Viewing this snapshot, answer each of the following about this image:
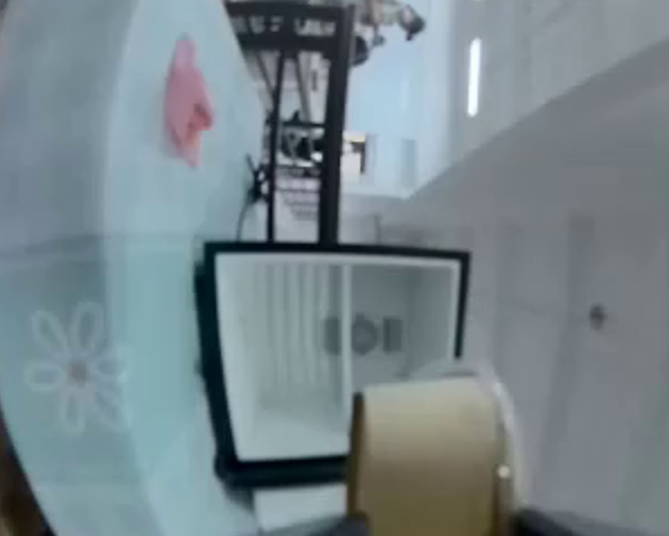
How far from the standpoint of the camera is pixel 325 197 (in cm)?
117.6

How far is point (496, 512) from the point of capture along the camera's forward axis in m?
0.073

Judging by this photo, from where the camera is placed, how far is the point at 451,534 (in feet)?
0.243

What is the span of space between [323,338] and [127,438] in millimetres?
492

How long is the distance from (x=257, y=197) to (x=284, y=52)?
0.612 meters

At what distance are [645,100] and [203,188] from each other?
1.671 meters

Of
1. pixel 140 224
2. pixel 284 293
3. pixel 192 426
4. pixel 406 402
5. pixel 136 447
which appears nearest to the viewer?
pixel 406 402

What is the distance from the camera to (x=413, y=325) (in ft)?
2.567

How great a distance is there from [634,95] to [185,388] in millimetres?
1828

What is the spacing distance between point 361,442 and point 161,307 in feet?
1.442

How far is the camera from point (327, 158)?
119.8 centimetres

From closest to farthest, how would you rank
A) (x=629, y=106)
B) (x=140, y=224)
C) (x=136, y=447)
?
1. (x=136, y=447)
2. (x=140, y=224)
3. (x=629, y=106)

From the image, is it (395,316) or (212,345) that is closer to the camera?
(212,345)

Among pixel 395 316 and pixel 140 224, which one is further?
pixel 395 316

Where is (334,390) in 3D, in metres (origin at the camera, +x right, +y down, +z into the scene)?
(-0.009, 0.289, 0.786)

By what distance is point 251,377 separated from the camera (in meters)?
0.723

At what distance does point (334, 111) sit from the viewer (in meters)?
1.207

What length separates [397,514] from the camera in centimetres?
8.0

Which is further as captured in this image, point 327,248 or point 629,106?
point 629,106

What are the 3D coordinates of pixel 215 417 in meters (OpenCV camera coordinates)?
(-0.226, 0.256, 0.584)

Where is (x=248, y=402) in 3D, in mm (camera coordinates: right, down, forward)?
(-188, 269, 687)

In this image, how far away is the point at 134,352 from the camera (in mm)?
380

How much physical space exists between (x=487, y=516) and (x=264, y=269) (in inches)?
28.46
